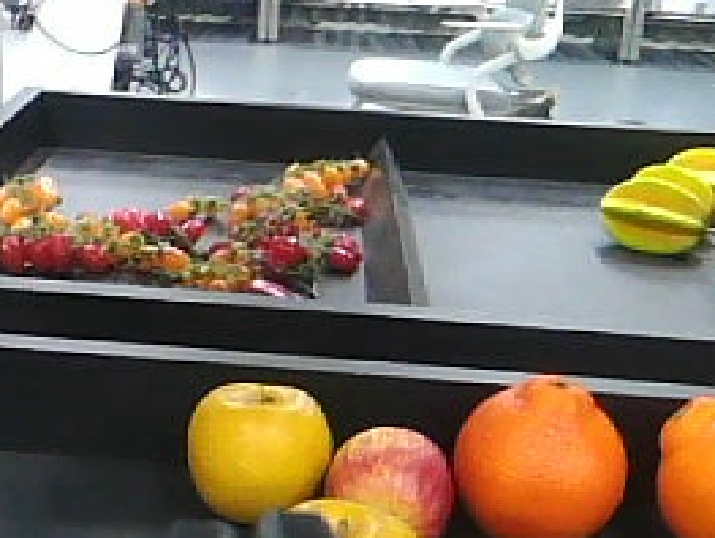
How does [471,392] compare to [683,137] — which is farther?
[683,137]

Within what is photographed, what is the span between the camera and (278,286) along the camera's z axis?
3.815 ft

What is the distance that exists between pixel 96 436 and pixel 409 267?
1.165 ft

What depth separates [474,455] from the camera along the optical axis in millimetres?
752

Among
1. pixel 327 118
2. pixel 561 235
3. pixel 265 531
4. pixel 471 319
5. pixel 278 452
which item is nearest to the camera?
pixel 265 531

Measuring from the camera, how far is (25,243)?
1.138 m

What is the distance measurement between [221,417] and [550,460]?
0.179 m

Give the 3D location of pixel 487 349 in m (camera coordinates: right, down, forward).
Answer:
(0.089, 0.054, 0.917)

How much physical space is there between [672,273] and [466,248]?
7.57 inches

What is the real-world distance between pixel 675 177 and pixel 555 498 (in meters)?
0.737

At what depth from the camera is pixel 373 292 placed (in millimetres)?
1159

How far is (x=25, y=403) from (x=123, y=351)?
2.73 inches

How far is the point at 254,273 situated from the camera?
113.7cm

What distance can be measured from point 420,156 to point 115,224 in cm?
49.4

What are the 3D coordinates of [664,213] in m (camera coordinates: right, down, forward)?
(0.296, -0.054, 1.329)

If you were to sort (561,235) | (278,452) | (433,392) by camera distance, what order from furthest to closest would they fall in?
(561,235) > (433,392) > (278,452)

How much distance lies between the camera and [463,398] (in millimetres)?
812

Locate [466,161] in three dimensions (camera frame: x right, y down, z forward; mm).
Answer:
(130, -126, 1603)

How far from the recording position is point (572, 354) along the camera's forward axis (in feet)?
3.009

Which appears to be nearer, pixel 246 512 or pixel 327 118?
pixel 246 512

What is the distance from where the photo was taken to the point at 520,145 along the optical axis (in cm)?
159.7

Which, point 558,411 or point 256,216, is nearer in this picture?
point 558,411

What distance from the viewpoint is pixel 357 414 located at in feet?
2.665
